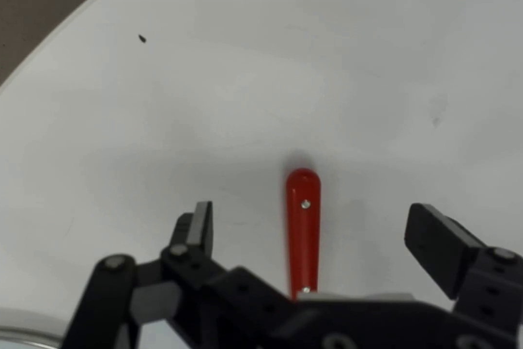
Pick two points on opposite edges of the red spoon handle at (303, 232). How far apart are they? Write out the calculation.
Real size ~ 1.8 cm
Edge pixels: (286, 233), (319, 232)
Size in the image = sqrt((319 - 286)**2 + (233 - 232)**2) = 33 px
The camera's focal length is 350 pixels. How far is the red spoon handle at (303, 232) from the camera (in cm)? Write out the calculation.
Distance from the camera = focal length * real size / size in the image = 350 * 1.8 / 33 = 19.1 cm
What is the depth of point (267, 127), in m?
0.17
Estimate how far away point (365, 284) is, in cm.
20.8
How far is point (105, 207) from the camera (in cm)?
18.1
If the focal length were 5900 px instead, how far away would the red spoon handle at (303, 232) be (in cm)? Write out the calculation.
Distance from the camera = focal length * real size / size in the image = 5900 * 1.8 / 33 = 321.8 cm
